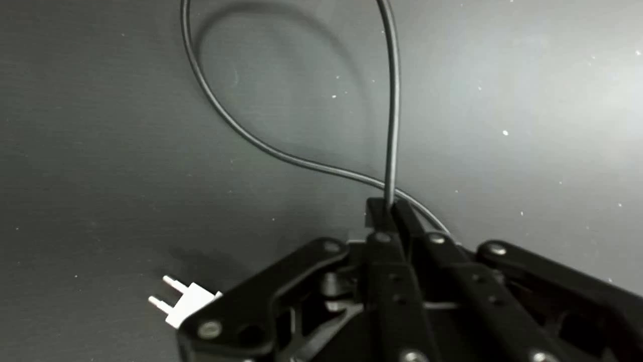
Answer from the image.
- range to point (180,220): 26.6 cm.
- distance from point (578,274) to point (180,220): 23.8 cm.
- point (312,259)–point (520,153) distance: 21.0 cm.
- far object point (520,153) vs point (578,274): Point (520,153).
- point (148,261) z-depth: 27.1 cm.
